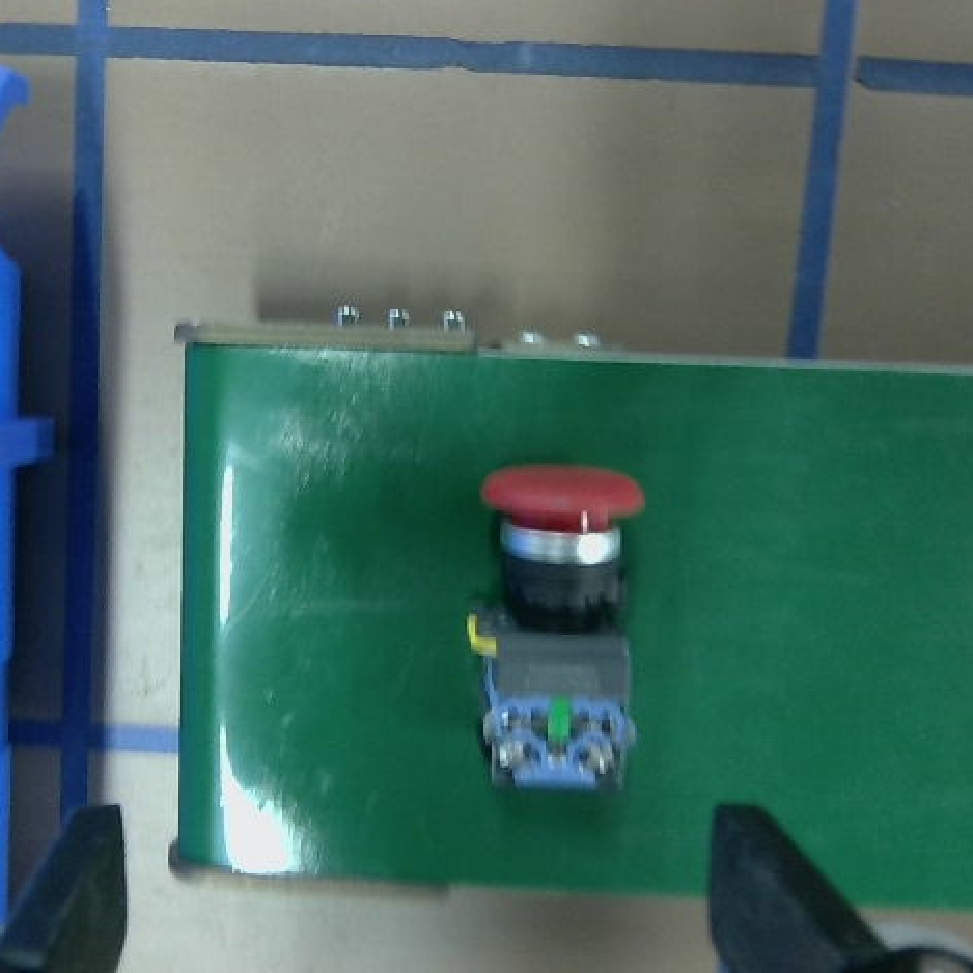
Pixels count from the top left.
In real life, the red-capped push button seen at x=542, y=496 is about four centimetres long.
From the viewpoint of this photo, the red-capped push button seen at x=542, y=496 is twenty-five centimetres away.
